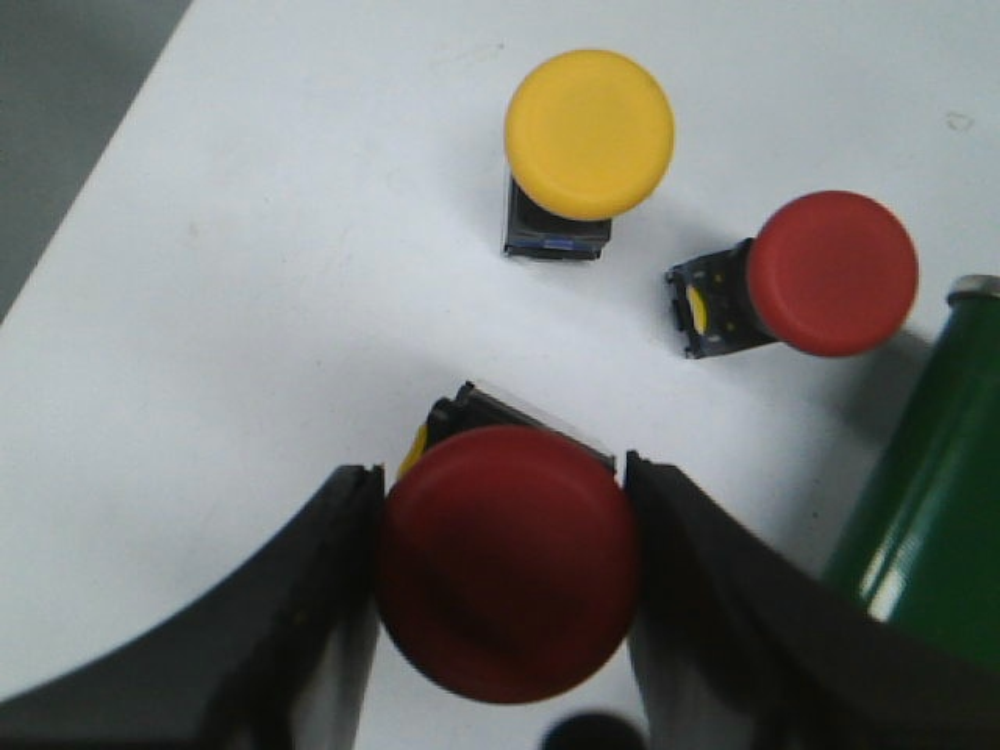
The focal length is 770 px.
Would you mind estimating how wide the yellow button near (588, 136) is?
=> Approximately 3.7 cm.
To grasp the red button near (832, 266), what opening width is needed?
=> Approximately 3.7 cm.
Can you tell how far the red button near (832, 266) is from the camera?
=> Approximately 17.2 cm.
